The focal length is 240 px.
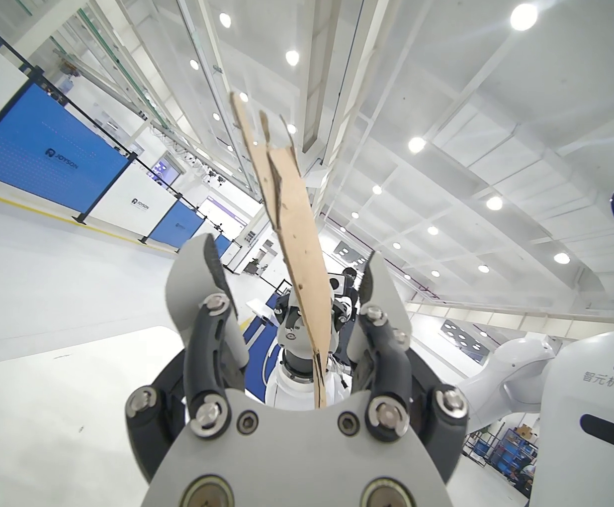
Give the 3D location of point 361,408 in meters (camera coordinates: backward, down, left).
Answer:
(-0.062, 0.041, -0.015)

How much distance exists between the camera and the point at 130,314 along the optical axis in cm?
193.4

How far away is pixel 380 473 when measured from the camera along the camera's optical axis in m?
0.049

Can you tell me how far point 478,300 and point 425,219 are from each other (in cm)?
296.0

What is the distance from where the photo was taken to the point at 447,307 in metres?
6.602

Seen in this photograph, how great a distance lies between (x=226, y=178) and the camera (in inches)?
257.27

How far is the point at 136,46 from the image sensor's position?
14.153 feet

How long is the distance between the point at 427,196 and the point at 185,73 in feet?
18.398

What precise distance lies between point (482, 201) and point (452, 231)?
988 millimetres

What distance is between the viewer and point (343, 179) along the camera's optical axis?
530.2cm

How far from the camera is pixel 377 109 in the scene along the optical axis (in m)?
3.300

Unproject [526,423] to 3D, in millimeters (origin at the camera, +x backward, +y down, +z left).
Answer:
(-4819, 3716, -4834)

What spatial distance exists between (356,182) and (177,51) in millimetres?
4454

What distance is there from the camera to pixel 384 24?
2.293m

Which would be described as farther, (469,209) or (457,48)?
(469,209)

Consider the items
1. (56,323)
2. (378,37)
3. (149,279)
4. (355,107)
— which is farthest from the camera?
(355,107)

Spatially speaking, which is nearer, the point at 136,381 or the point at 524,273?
the point at 136,381

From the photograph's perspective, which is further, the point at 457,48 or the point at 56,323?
the point at 457,48

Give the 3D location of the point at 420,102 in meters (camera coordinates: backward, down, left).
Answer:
(-2.912, -1.850, -1.398)

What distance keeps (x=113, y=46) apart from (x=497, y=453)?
11.626 metres

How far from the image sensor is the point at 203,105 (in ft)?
18.396

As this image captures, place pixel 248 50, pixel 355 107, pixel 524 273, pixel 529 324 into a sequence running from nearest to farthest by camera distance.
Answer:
1. pixel 355 107
2. pixel 248 50
3. pixel 524 273
4. pixel 529 324

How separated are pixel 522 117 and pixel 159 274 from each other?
188.86 inches
